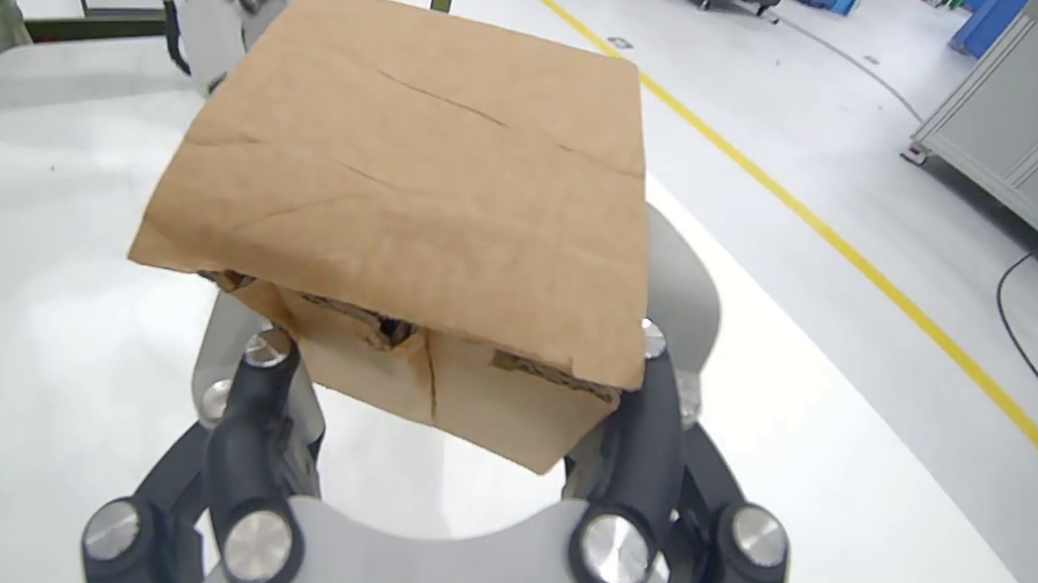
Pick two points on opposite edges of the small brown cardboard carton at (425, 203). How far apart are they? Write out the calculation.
Physical size ≈ 8.3 cm
Opposite edges: (200, 113), (646, 292)
Apparent size = √((646 - 200)² + (292 - 113)²) = 481 px
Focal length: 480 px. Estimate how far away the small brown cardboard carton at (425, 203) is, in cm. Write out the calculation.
Depth = focal length · physical size / apparent size = 480 · 8.3 / 481 = 8.3 cm
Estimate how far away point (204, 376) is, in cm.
9.1
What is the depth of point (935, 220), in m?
1.921
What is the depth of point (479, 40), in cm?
10.6
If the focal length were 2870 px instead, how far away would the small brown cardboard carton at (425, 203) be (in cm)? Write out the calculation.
Depth = focal length · physical size / apparent size = 2870 · 8.3 / 481 = 49.5 cm
